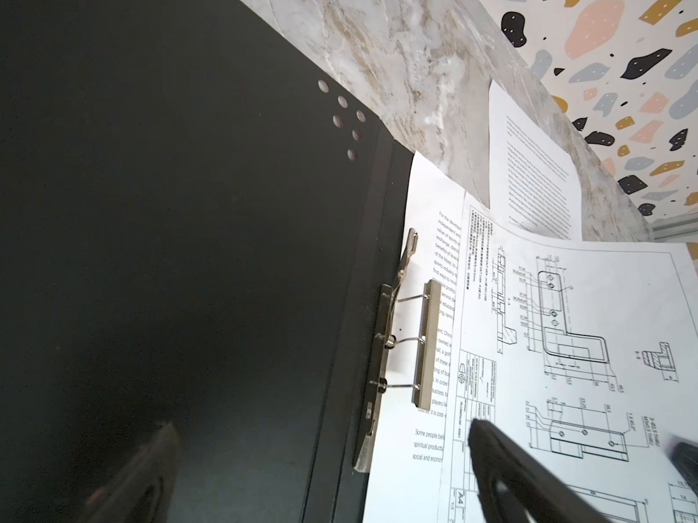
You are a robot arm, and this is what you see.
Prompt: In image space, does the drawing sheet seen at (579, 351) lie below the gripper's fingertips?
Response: Nope.

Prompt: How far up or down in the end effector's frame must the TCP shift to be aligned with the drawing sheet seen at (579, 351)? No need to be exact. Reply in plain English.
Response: Move the gripper 79 millimetres down.

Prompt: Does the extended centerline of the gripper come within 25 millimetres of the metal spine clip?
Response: Nope

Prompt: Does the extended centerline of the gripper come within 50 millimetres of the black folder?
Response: Nope

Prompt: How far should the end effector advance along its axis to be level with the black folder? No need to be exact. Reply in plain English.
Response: The black folder is 65 millimetres ahead.

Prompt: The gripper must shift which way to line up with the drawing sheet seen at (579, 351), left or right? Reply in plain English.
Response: Right, as far as I can tell.

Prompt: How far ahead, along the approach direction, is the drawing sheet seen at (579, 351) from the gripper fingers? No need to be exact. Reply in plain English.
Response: Roughly 133 millimetres.

